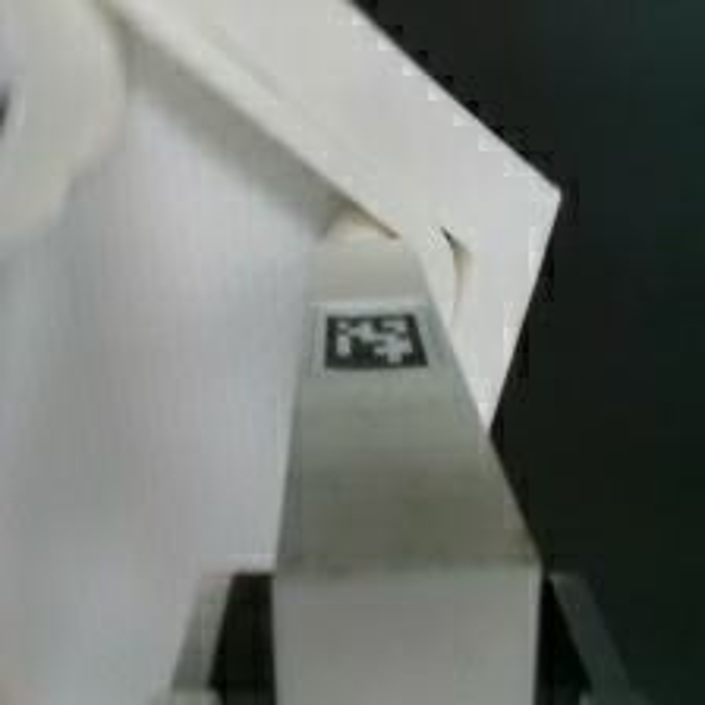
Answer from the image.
Operator: How much distance separates the camera from point (659, 517)? No need to be exact.
Robot: Looks like 21 centimeters.
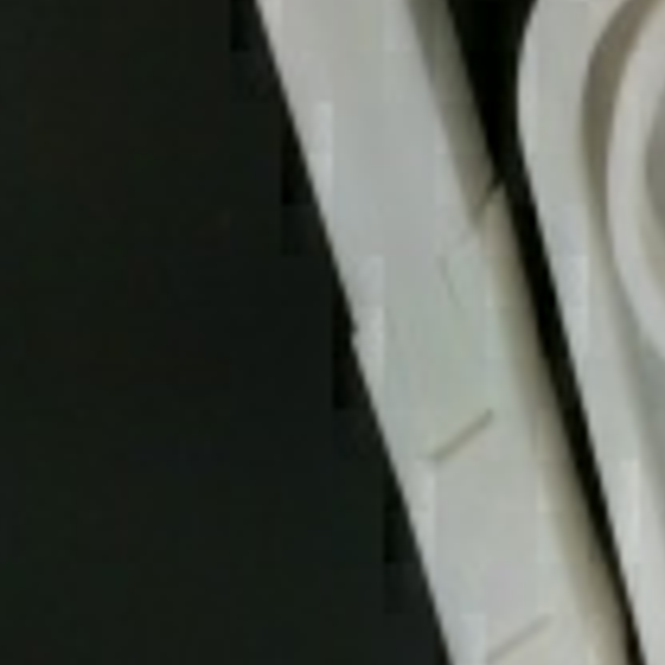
Operator: How much distance separates the camera from point (9, 150)? No need to be exact.
Robot: Looks like 20 centimeters.
